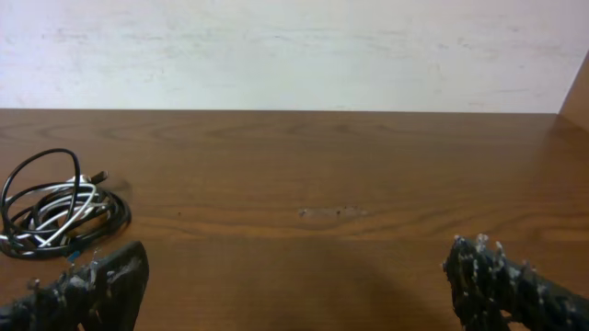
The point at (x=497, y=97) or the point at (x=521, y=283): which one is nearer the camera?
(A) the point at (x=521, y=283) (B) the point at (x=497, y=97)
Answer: (A) the point at (x=521, y=283)
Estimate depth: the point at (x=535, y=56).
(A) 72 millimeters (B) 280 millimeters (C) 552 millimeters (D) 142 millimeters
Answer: (C) 552 millimeters
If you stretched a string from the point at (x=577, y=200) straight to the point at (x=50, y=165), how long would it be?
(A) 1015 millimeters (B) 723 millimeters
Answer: (B) 723 millimeters
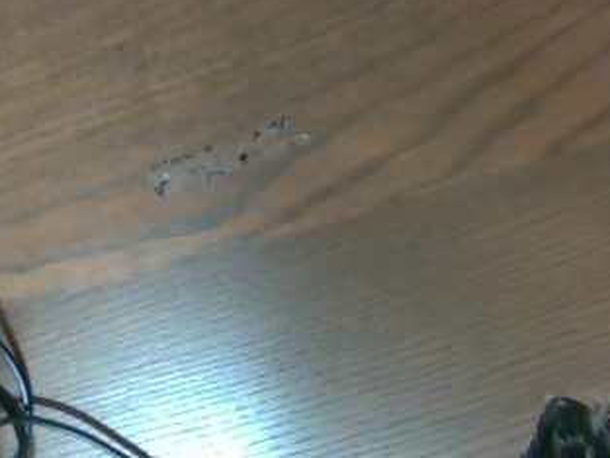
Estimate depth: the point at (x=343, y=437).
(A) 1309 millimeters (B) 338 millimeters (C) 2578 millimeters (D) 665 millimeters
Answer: (B) 338 millimeters
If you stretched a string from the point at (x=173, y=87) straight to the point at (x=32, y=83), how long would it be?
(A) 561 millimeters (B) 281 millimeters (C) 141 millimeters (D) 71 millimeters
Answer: (D) 71 millimeters
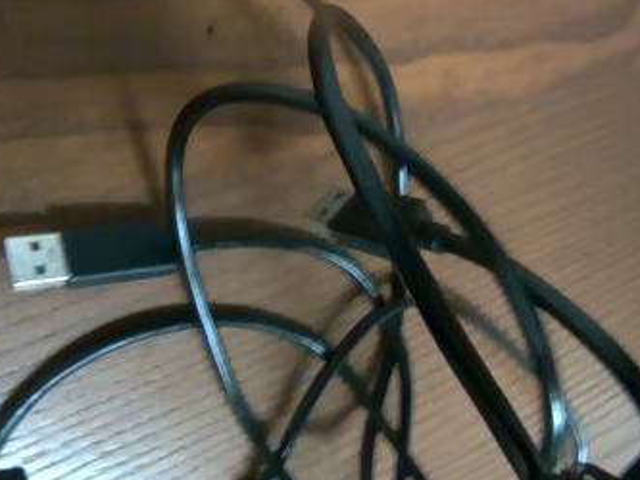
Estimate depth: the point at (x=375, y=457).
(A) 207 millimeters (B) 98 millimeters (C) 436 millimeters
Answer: (A) 207 millimeters
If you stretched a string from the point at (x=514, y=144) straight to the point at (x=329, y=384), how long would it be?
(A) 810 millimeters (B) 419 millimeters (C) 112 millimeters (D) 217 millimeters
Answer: (C) 112 millimeters
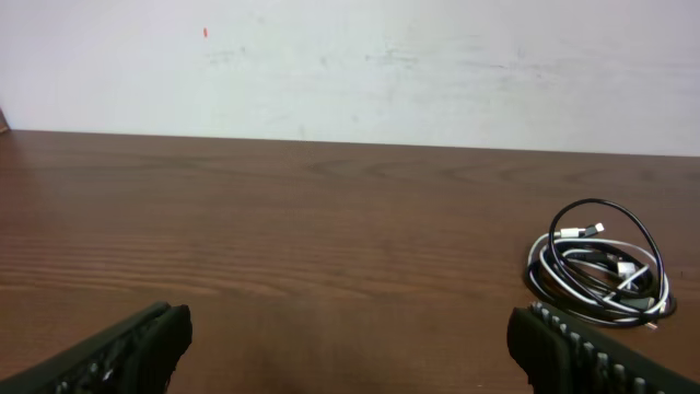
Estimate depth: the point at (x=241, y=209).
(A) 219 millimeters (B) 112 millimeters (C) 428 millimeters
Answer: (C) 428 millimeters
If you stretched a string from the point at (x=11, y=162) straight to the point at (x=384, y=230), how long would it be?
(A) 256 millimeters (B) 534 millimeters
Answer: (B) 534 millimeters
